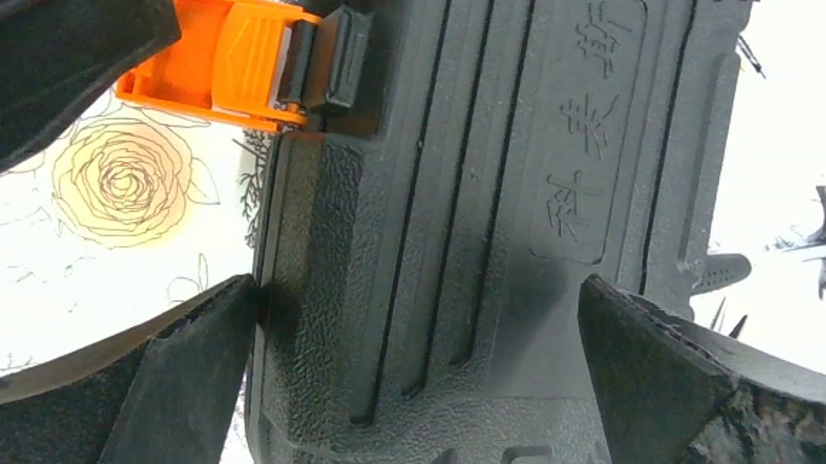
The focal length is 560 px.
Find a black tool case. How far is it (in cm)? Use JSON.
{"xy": [523, 98], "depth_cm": 14.4}
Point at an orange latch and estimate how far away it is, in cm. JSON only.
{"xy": [217, 74], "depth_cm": 15.3}
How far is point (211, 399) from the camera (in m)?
0.117
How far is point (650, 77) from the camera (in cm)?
16.5
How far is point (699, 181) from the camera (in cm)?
17.8
